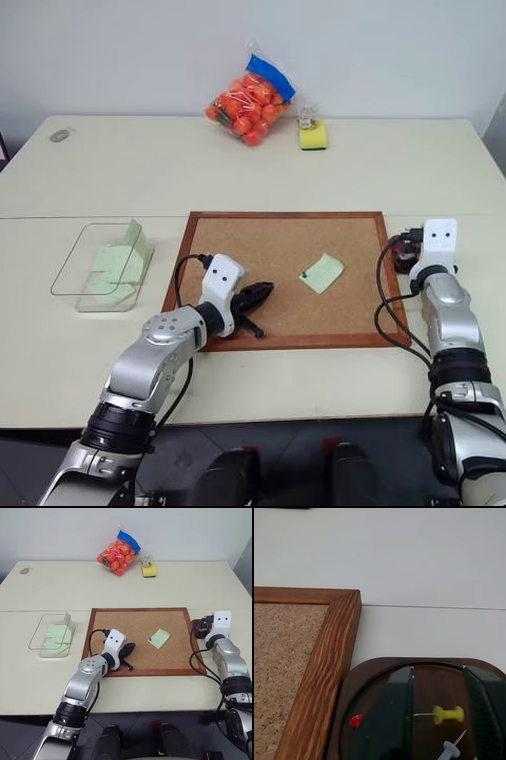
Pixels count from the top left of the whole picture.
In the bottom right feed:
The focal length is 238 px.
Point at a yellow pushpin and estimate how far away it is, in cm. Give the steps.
Pixel: (447, 715)
Edges: (433, 715), (463, 715)
Span in pixels = 463 - 433 = 30 px
Real span ≈ 1.5 cm
Distance = focal length * real span / span in pixels = 238 * 1.5 / 30 = 11.9 cm
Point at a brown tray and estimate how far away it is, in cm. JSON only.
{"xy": [423, 664], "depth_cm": 13.9}
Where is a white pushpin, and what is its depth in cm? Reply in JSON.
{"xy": [444, 757], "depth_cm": 10.0}
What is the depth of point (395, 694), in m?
0.07
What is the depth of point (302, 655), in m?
0.13
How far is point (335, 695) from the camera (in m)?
0.12
